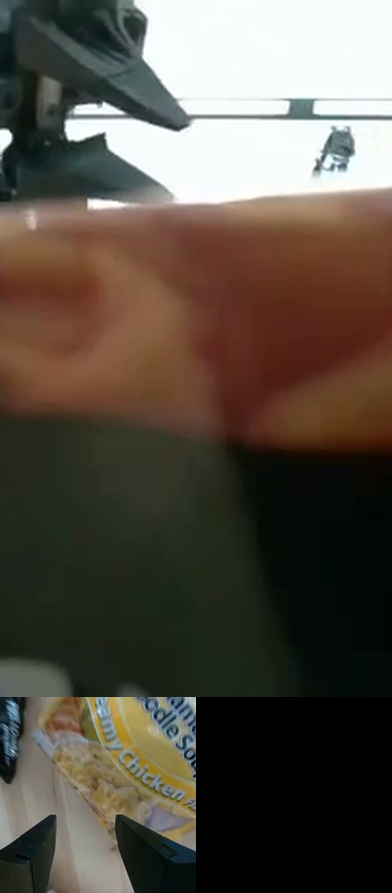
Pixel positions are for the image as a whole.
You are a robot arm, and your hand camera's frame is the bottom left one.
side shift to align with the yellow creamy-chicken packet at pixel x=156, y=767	Right 3.6 cm.
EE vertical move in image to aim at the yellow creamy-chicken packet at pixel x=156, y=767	Up.
